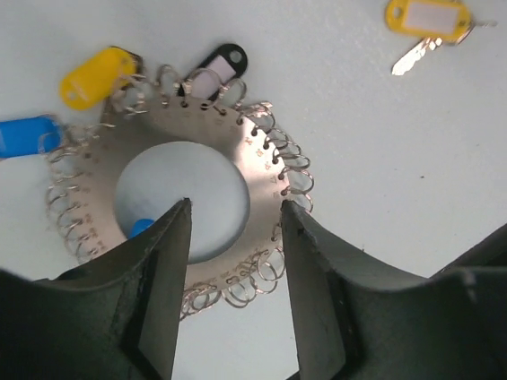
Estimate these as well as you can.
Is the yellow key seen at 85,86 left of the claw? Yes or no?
Yes.
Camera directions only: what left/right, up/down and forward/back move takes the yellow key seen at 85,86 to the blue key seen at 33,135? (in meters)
Left 0.034 metres, down 0.028 metres and forward 0.005 metres.
